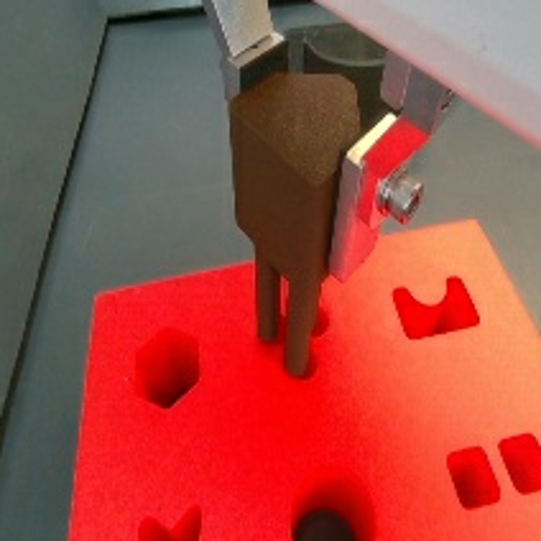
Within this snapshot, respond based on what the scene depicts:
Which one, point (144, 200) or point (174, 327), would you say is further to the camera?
point (144, 200)

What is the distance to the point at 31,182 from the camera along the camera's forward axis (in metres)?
0.317

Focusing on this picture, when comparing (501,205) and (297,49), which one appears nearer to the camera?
(501,205)

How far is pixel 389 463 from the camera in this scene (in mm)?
172

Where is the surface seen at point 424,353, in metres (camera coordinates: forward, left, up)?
(0.198, -0.077, -0.031)

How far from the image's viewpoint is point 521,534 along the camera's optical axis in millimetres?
155

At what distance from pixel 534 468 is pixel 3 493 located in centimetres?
27.3

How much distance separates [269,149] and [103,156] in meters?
0.293

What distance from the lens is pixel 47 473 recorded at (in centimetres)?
22.5

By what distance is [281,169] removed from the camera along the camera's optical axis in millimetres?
124

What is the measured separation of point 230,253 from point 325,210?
185mm

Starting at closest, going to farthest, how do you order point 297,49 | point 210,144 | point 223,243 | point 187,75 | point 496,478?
point 496,478
point 223,243
point 210,144
point 297,49
point 187,75

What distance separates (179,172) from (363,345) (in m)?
0.220

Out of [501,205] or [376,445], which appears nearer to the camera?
[376,445]

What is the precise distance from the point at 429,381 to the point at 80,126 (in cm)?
36.4

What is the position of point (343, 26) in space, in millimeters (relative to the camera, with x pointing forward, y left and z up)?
(406, -73, 184)

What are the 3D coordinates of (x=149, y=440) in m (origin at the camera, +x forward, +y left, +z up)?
(0.181, 0.055, -0.058)

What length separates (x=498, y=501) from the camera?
0.531ft

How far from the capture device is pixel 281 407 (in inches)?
7.37

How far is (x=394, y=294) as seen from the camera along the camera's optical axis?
0.723ft

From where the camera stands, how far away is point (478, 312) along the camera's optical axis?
0.209 meters

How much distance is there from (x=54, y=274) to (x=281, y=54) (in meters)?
0.240

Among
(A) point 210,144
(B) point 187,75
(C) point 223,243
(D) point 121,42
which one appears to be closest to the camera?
(C) point 223,243
